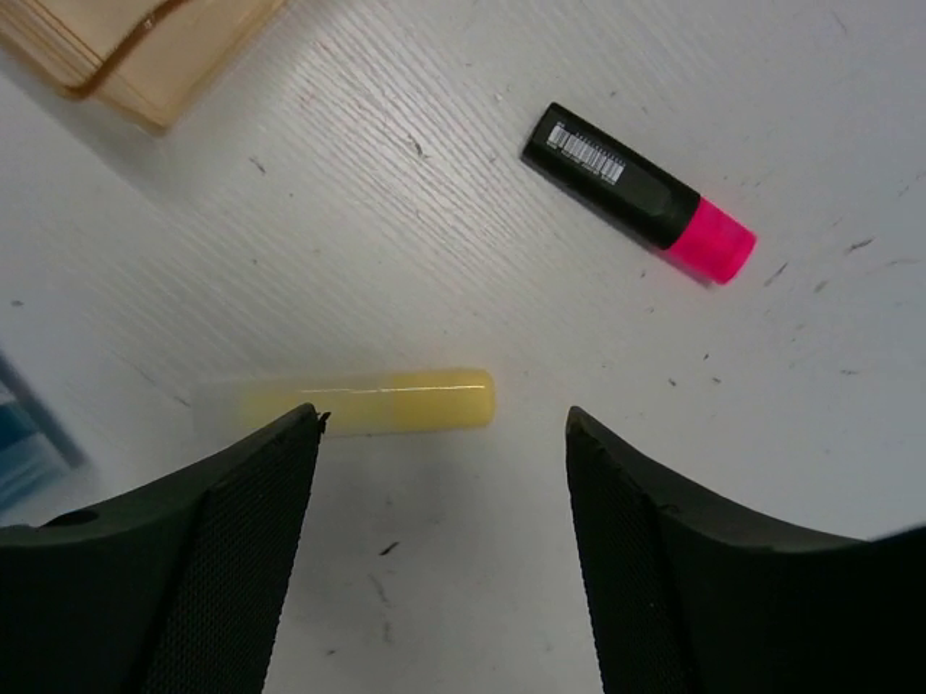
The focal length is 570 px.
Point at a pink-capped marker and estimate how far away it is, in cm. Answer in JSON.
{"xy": [605, 174], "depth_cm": 22.4}
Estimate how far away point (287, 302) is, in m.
0.23
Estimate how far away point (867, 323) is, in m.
0.27
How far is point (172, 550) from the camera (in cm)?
7.6
